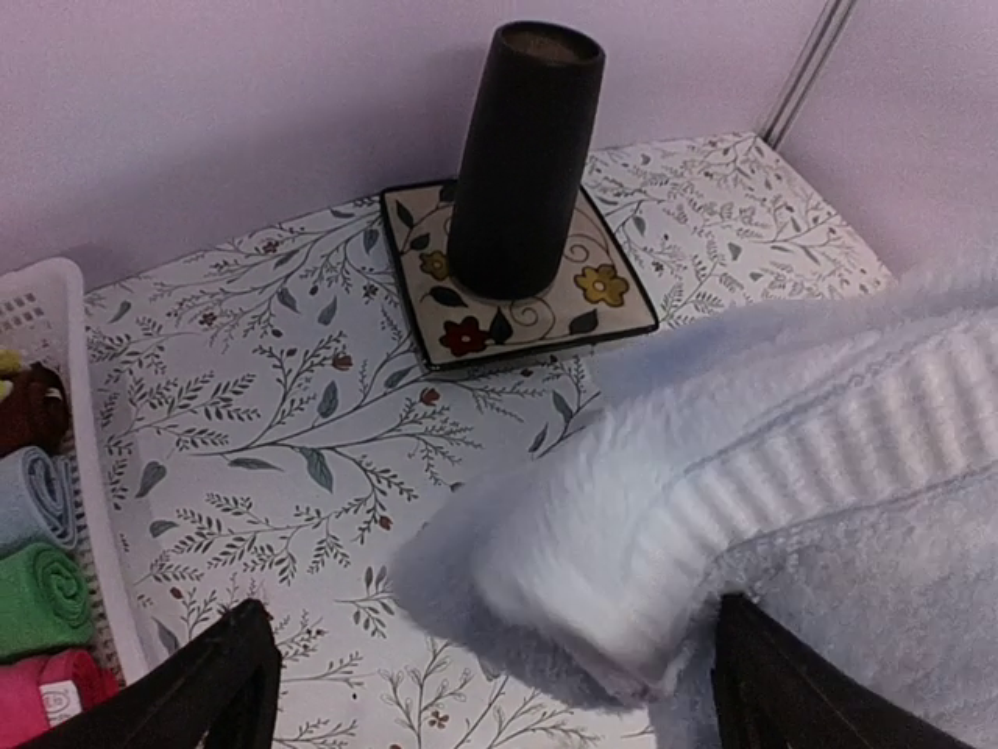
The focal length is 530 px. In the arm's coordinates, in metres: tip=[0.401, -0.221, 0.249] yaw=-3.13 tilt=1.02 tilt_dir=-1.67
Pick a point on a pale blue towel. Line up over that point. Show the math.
Pale blue towel: pixel (796, 453)
Where the gripper would land: (431, 656)
Offset right in the picture ≈ 0.045 m
Offset up in the picture ≈ 0.024 m
Picture right, in the arm's axes = (cos(yaw), sin(yaw)) = (cos(-3.13), sin(-3.13)) = (-1.000, -0.012)
Picture up, in the arm's axes = (-sin(yaw), cos(yaw)) = (0.012, -1.000)
Move = offset right * picture right + offset up * picture up = 0.045 * (-1.000, -0.012) + 0.024 * (0.012, -1.000) = (-0.045, -0.025) m
Target = tip + move = (0.401, -0.221) + (-0.045, -0.025) = (0.356, -0.246) m
Distance to move = sqrt((-0.045)^2 + (-0.025)^2) = 0.051 m
Lined up before moving (within 0.02 m)? 0.051 >= 0.02, so no
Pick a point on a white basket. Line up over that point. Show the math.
White basket: pixel (42, 323)
Where the gripper would land: (431, 656)
Offset right in the picture ≈ -0.316 m
Offset up in the picture ≈ 0.183 m
Picture right, in the arm's axes = (cos(yaw), sin(yaw)) = (cos(-3.13), sin(-3.13)) = (-1.000, -0.012)
Picture up, in the arm's axes = (-sin(yaw), cos(yaw)) = (0.012, -1.000)
Move = offset right * picture right + offset up * picture up = -0.316 * (-1.000, -0.012) + 0.183 * (0.012, -1.000) = (0.318, -0.179) m
Target = tip + move = (0.401, -0.221) + (0.318, -0.179) = (0.719, -0.400) m
Distance to move = sqrt(0.318^2 + (-0.179)^2) = 0.365 m
Lined up before moving (within 0.02 m)? 0.365 >= 0.02, so no
